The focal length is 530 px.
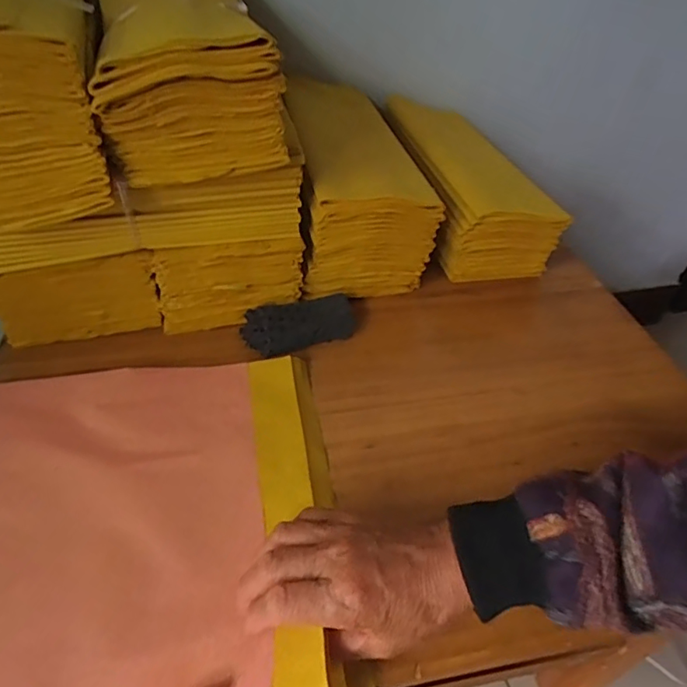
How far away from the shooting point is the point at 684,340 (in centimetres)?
144.6

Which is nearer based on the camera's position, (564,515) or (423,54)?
(564,515)

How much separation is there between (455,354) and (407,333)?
0.056m

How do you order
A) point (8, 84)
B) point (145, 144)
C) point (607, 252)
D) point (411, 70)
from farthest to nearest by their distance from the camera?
point (607, 252) > point (411, 70) > point (145, 144) > point (8, 84)

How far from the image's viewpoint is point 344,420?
0.473 metres

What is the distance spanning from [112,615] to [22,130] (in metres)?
0.331

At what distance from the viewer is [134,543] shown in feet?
1.202

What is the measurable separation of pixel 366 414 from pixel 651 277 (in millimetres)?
1077

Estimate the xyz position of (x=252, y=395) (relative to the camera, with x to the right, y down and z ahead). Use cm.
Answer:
(-8.1, 4.6, 47.0)

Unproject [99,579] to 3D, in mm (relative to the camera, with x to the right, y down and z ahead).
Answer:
(-159, 154, 347)

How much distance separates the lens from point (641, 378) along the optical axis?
1.744 ft

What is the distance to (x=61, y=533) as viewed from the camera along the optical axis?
1.204 ft

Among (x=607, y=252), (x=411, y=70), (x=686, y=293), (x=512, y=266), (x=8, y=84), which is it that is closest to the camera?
(x=8, y=84)

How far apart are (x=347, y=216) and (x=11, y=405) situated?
1.120ft

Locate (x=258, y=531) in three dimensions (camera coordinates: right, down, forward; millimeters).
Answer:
(-61, 134, 379)

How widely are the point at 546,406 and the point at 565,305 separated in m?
0.166

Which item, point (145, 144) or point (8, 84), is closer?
point (8, 84)

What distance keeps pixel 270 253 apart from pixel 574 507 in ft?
1.140

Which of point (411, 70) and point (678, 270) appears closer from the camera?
point (411, 70)

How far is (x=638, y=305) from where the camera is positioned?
4.287 feet

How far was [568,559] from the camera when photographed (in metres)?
0.285

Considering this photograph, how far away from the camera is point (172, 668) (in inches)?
12.24

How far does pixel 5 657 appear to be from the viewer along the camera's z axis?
31.4cm
